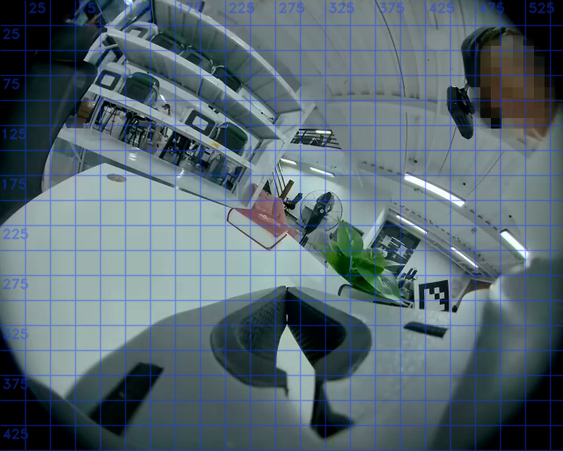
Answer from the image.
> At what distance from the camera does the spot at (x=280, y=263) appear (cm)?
About 34.7 cm.
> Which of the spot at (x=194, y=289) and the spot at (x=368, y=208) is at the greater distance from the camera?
The spot at (x=368, y=208).
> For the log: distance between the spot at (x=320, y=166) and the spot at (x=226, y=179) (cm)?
About 321.5 cm.
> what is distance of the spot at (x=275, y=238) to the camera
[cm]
About 38.0 cm.
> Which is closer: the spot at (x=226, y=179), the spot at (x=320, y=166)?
The spot at (x=226, y=179).
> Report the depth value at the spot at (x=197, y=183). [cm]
About 115.8 cm.
